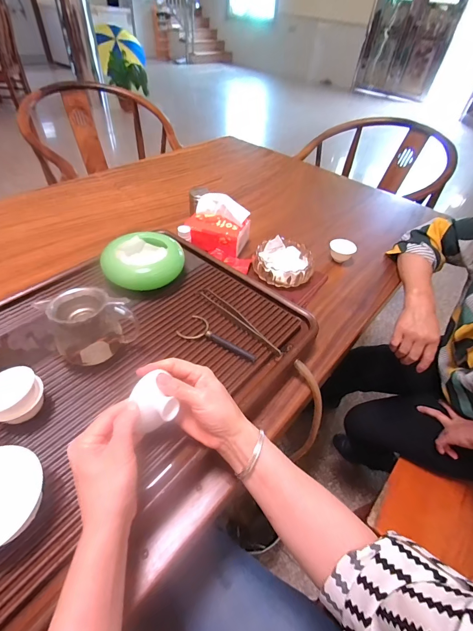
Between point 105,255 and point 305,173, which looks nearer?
point 105,255

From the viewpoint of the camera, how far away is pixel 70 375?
436mm

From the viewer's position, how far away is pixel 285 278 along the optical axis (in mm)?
631

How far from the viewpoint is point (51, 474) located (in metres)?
0.336

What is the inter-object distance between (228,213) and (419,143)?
3.900 ft

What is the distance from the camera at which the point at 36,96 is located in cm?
126.9

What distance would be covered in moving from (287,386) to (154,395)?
0.229 m

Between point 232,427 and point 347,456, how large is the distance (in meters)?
0.939

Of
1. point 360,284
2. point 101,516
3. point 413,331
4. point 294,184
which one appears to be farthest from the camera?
point 294,184

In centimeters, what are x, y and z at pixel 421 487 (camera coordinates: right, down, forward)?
(41.3, 38.3, 69.7)

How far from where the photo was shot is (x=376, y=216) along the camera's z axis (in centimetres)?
90.3

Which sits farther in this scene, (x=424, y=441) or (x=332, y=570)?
(x=424, y=441)

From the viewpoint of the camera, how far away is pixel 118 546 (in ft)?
0.897

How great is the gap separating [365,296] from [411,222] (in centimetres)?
40.9

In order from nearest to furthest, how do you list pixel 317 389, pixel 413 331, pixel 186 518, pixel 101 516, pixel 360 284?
pixel 101 516, pixel 186 518, pixel 317 389, pixel 413 331, pixel 360 284

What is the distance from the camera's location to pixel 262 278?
2.146 ft

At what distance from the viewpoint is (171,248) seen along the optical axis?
572 mm

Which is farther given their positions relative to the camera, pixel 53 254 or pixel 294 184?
pixel 294 184

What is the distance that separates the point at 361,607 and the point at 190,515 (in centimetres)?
19.2

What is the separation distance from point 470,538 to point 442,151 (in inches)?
60.65

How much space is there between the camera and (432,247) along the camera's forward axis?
693 mm

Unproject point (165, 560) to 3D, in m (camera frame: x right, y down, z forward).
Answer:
(-0.077, 0.268, 0.343)

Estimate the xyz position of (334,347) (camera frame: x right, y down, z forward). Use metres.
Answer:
(0.174, 0.058, 0.557)
